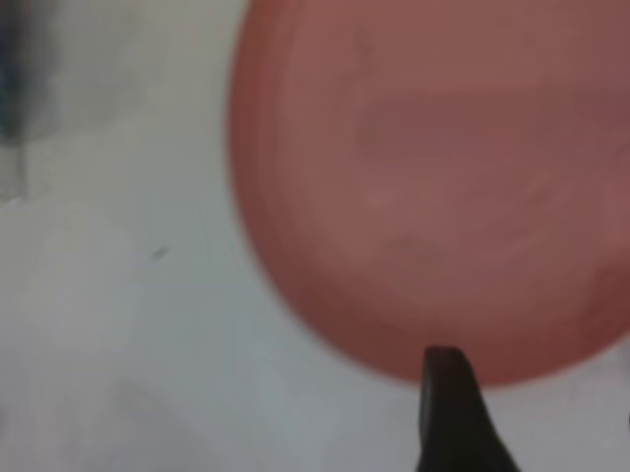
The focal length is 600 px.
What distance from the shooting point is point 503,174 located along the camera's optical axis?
221 millimetres

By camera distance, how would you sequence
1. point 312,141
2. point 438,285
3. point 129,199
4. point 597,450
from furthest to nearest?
point 129,199
point 312,141
point 438,285
point 597,450

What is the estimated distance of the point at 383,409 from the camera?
0.26 metres

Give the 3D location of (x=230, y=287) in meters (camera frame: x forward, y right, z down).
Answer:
(0.313, -0.041, 0.024)

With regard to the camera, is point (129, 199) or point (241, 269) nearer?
point (241, 269)

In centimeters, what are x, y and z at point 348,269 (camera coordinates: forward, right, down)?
(26.3, 1.7, 1.3)

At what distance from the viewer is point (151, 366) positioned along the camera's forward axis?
35.5 centimetres

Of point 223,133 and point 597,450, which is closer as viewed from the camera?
point 597,450

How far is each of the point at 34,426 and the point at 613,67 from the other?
42.8cm

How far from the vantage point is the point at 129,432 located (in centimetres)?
36.8

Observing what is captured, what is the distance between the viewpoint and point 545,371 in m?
0.21

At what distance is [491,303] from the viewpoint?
22.5 cm

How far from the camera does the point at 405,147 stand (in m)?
0.24

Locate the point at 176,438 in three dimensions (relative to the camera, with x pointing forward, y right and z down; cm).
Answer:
(34.1, -7.5, 11.2)

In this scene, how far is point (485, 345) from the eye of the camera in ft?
0.74

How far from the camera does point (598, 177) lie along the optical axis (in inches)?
7.94

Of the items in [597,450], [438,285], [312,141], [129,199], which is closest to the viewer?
[597,450]

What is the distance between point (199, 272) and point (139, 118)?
10.2 cm

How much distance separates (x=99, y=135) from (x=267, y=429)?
0.694 feet

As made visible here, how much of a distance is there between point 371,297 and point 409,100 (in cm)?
8.3

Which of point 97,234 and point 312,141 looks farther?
point 97,234

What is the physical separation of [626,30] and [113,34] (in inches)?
11.27

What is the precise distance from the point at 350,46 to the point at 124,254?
0.634 feet
